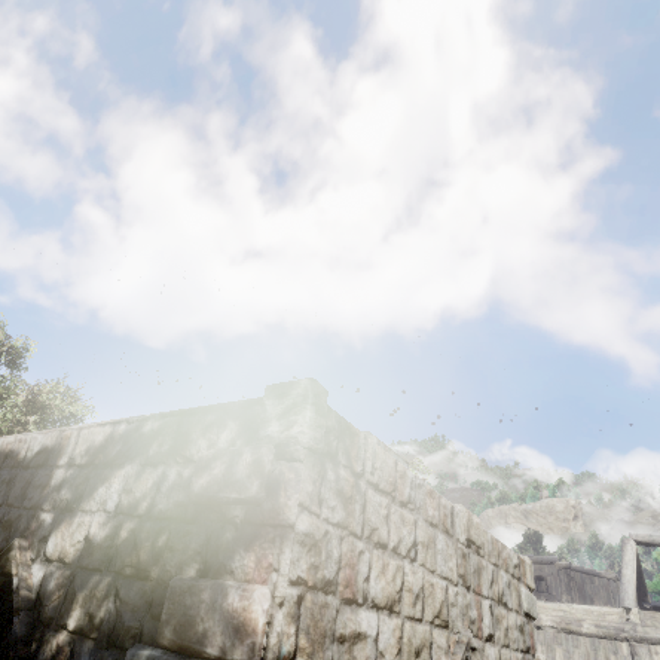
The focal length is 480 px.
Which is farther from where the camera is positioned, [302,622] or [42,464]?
[42,464]

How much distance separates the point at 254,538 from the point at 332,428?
0.94 m

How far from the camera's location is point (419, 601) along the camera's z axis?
13.5 feet

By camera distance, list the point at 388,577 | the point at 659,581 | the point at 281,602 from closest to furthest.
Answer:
the point at 281,602 → the point at 388,577 → the point at 659,581

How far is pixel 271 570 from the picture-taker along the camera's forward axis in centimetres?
273

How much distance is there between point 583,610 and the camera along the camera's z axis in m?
15.6

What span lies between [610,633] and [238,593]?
16757 millimetres

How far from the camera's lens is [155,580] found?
3.12m

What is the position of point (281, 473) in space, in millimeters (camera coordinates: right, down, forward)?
(-334, 963, 3055)

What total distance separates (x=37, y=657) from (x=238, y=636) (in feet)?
6.50

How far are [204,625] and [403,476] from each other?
218 centimetres

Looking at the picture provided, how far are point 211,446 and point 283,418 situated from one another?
2.23 feet

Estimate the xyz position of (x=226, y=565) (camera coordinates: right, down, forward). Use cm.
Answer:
(-66, 150, 290)

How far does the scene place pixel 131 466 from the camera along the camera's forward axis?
12.8 feet

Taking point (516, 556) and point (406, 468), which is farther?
point (516, 556)

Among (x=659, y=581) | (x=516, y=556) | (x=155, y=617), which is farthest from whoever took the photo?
(x=659, y=581)

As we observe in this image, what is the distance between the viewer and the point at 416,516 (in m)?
4.41

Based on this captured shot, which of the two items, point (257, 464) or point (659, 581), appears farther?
point (659, 581)

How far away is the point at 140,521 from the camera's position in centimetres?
349

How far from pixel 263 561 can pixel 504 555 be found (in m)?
4.81

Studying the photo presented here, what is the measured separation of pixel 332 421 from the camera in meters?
3.49

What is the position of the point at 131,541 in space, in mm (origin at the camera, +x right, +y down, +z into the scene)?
(-1515, 1640, 3421)

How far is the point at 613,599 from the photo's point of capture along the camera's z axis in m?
29.5
